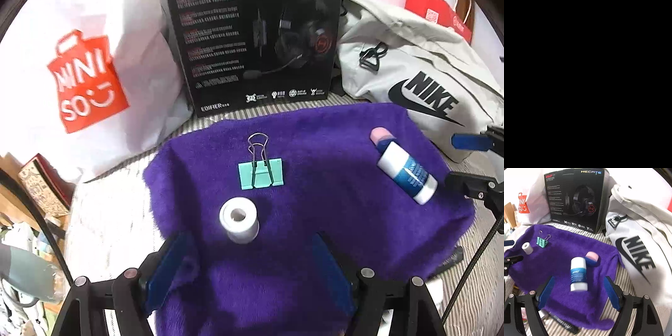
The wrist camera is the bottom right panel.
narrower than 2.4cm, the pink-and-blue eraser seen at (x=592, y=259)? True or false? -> False
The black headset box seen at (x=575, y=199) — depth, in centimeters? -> About 20.5cm
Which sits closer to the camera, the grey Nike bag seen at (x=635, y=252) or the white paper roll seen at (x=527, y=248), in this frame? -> The grey Nike bag
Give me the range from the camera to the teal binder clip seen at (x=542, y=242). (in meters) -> About 0.240m
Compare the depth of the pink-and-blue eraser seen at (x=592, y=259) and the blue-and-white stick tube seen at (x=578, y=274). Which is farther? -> The pink-and-blue eraser
